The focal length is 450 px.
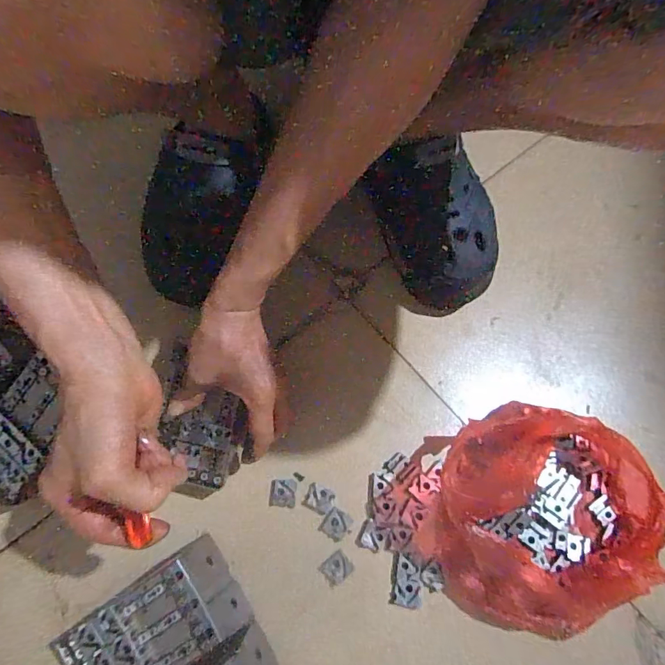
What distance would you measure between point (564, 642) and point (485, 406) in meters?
0.233

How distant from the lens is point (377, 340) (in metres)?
0.517

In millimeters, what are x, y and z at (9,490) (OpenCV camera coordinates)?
(-299, 147, 387)

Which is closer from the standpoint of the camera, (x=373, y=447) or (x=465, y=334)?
(x=373, y=447)

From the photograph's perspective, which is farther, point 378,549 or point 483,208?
point 483,208

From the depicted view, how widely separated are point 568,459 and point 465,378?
0.427 ft

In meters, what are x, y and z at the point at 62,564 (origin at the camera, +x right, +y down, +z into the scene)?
(-0.257, 0.221, 0.395)

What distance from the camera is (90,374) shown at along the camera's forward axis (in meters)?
0.260

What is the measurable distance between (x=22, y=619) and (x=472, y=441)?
18.09 inches

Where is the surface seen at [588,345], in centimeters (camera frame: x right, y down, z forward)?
(29.0, 1.8, 53.7)

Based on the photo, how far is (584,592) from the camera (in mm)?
393

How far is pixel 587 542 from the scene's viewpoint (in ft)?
1.462

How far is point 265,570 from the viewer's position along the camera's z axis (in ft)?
1.351

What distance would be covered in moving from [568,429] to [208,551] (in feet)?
1.151

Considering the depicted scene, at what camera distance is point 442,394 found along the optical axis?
0.498 metres

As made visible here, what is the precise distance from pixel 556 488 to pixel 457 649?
18.3 cm

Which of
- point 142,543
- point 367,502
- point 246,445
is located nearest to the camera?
point 142,543

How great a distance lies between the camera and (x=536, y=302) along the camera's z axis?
0.549 metres

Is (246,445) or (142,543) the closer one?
(142,543)

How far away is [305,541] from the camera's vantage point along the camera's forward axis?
42.5 centimetres

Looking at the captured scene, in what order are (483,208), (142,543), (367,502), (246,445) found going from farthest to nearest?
(483,208), (367,502), (246,445), (142,543)

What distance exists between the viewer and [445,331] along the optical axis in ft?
1.717

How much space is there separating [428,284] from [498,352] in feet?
0.369
